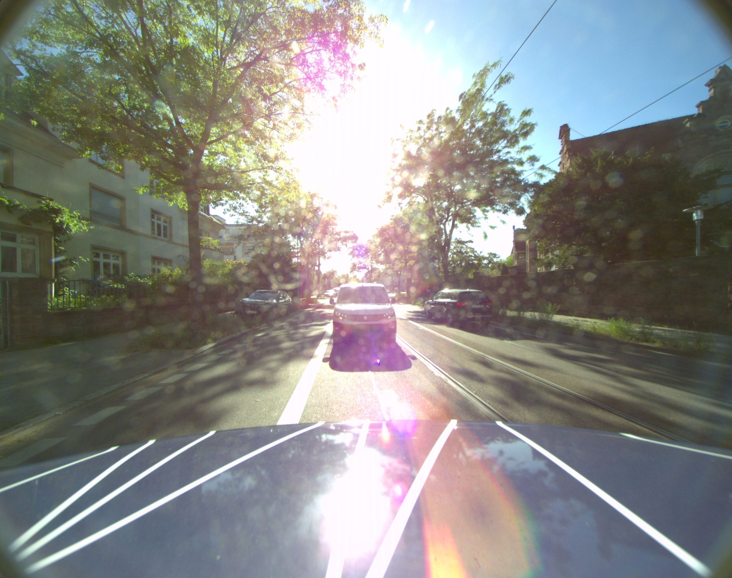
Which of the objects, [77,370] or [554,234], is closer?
[77,370]

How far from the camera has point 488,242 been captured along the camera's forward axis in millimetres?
20447

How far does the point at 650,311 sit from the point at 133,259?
82.9ft

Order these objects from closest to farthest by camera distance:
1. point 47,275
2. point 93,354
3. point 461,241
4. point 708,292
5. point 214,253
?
point 93,354
point 708,292
point 47,275
point 214,253
point 461,241

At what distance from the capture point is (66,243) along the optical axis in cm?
1197

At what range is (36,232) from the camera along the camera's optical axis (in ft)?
32.2

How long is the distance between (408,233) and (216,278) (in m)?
21.2

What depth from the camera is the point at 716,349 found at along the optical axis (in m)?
6.27

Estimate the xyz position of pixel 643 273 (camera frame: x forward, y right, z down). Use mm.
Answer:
(9200, 9880, -660)

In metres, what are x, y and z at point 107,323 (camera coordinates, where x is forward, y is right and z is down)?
(8.59, -8.68, 1.04)

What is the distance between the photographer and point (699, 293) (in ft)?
25.4

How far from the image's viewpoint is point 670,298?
8425 millimetres

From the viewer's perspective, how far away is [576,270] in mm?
11802

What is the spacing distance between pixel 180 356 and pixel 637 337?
1212 centimetres

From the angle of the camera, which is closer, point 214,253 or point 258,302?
point 258,302

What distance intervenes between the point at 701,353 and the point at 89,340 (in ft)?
53.1

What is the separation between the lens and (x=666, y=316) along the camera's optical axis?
336 inches

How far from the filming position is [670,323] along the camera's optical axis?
844cm

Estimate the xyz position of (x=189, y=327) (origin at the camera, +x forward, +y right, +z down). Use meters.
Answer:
(8.38, -5.81, 1.16)

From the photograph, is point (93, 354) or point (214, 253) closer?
point (93, 354)

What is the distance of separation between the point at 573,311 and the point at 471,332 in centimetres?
598

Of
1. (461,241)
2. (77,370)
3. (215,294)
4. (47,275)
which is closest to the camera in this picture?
(77,370)

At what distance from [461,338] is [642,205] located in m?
14.2
